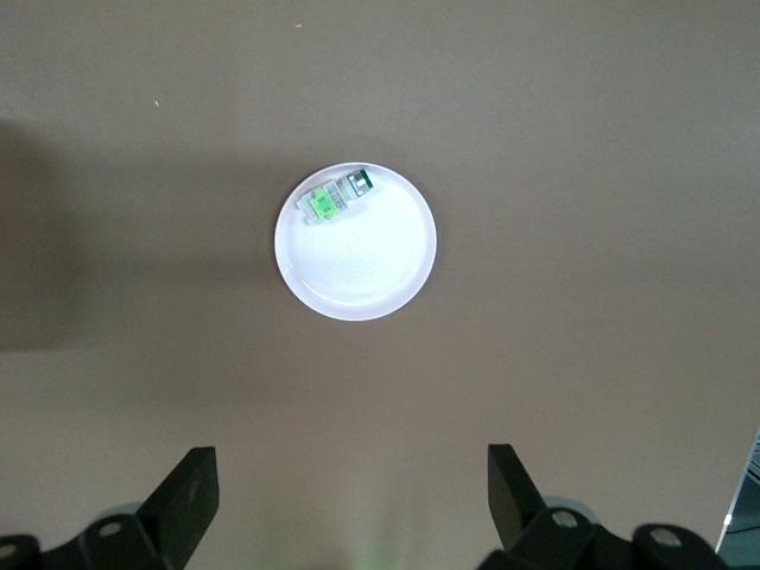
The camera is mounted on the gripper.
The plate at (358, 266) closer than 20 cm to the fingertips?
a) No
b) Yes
a)
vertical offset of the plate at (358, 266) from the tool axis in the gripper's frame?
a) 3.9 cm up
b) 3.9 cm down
a)
